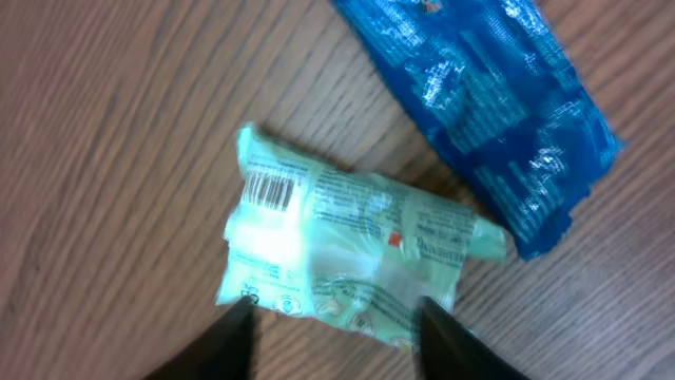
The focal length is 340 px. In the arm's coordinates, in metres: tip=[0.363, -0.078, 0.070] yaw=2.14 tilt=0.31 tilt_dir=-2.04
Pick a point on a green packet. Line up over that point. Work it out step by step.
Green packet: at (350, 243)
Spot straight below the gripper: (353, 253)
Offset right in the image ≈ -0.002 m
Offset up in the image ≈ 0.004 m
Image right, in the arm's axes = (cos(yaw), sin(yaw)) = (cos(2.14), sin(2.14)) = (-0.539, 0.842)
Image up, in the arm's axes = (-sin(yaw), cos(yaw)) = (-0.842, -0.539)
Move = offset right × image right + offset up × image up = -0.002 × (-0.539, 0.842) + 0.004 × (-0.842, -0.539) = (-0.002, -0.004) m
New position = tip + move = (0.363, -0.078) + (-0.002, -0.004) = (0.361, -0.082) m
Distance to move = √((-0.002)² + (-0.004)²) = 0.004 m
Lined up before the move (within 0.02 m)? 0.004 < 0.02, so yes
